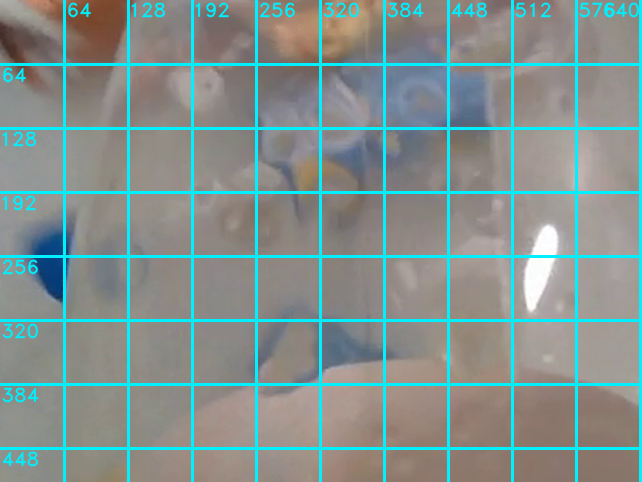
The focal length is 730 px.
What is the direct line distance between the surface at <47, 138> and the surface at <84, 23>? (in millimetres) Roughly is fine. 64 millimetres.
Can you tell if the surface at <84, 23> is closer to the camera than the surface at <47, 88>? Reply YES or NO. YES.
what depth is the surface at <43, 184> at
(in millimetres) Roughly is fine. 334 millimetres.
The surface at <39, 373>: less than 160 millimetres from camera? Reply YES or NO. NO.
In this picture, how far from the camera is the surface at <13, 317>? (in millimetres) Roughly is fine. 317 millimetres.
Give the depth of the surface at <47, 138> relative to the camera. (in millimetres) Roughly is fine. 341 millimetres.
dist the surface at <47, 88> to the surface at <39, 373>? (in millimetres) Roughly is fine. 131 millimetres.
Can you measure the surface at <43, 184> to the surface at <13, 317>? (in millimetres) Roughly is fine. 59 millimetres.
